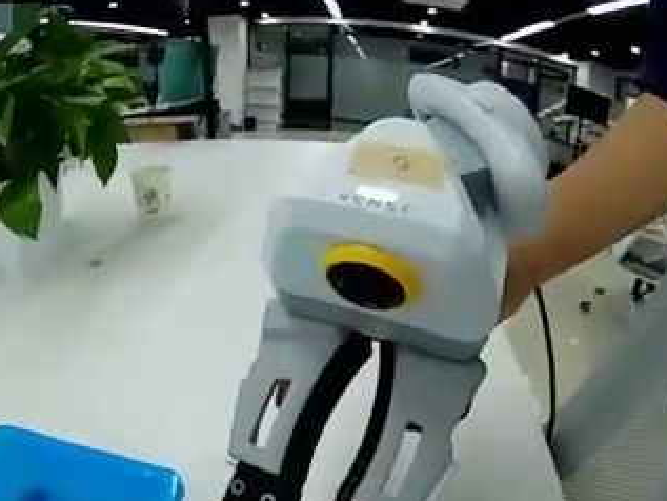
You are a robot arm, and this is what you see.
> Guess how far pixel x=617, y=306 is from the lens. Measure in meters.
Its depth is about 2.433 m.
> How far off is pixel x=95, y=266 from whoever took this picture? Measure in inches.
Maybe 20.1 in.
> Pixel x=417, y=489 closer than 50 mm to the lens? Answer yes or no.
No.
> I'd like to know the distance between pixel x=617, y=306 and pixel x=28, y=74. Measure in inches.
The distance is about 118.4 in.
